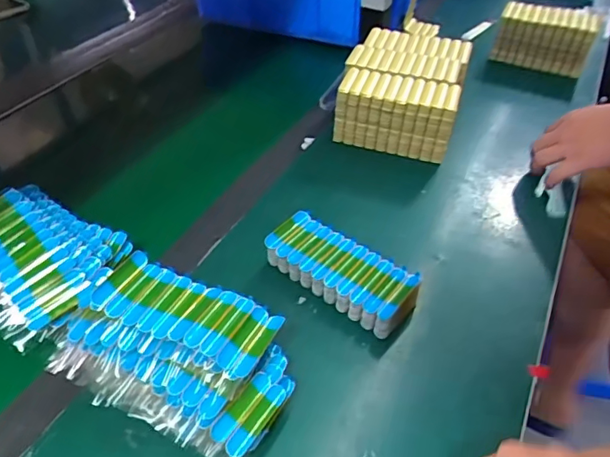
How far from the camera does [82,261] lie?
469 millimetres

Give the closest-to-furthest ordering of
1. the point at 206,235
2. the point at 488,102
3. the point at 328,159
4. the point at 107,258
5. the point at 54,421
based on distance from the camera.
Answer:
the point at 54,421 < the point at 107,258 < the point at 206,235 < the point at 328,159 < the point at 488,102

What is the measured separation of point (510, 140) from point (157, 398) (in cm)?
79.7

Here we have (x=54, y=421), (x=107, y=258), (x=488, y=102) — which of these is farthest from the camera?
(x=488, y=102)

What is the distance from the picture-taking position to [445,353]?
49.1 centimetres

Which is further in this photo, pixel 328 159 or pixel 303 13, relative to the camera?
pixel 303 13

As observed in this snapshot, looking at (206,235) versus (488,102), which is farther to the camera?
(488,102)

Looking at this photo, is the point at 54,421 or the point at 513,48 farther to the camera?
the point at 513,48

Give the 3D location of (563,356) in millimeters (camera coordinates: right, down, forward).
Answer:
(495, 245, 961)

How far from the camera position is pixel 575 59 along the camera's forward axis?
2.889 ft

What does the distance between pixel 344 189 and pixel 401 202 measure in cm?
7.5

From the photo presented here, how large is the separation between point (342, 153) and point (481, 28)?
0.568 metres

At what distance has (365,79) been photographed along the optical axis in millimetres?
720

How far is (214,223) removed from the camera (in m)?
0.620

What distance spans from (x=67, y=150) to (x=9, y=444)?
77.4cm

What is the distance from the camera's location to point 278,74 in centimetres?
106.7

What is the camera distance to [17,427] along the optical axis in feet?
1.311

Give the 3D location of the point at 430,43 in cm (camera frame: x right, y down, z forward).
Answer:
(19.0, -28.1, 76.0)

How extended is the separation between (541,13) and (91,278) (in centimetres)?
86.2

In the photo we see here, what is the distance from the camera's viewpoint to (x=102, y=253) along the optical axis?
0.494m

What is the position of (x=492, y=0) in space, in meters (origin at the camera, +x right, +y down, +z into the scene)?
(0.501, -0.610, 1.338)

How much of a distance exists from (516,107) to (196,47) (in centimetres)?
65.9

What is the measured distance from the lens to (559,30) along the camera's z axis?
2.883 feet
